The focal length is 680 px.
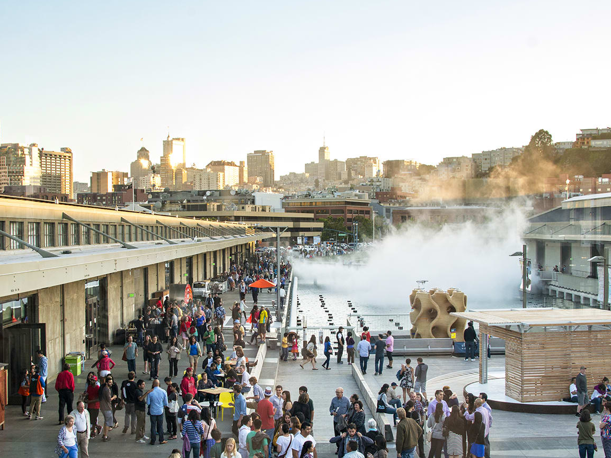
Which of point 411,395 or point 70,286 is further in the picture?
point 70,286

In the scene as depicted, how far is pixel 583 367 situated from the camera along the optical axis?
634 inches

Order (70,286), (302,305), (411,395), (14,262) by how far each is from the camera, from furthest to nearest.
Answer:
(302,305) → (70,286) → (411,395) → (14,262)

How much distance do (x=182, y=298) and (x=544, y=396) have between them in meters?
22.0

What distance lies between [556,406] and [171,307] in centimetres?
1524

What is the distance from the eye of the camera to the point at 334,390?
774 inches

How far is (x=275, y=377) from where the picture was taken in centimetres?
2078

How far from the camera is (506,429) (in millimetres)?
14711

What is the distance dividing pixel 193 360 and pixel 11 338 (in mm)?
5574

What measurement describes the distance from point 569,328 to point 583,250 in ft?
144

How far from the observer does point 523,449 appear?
518 inches

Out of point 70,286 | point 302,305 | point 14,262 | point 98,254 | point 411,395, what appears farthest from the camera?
point 302,305

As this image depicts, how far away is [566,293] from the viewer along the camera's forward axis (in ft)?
195

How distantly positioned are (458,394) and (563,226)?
4678cm

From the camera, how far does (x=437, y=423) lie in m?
12.1

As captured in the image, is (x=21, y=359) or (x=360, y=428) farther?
(x=21, y=359)

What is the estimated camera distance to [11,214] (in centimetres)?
1935

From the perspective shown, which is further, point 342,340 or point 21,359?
point 342,340

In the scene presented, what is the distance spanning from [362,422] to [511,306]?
43.6 meters

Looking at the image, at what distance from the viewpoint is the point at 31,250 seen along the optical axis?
18639 millimetres

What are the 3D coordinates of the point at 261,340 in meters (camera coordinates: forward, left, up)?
(25.32, 1.64, -4.17)

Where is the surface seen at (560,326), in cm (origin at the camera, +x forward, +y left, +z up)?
(1637, -610, -233)

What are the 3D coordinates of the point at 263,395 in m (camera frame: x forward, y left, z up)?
(13.71, 0.86, -3.36)
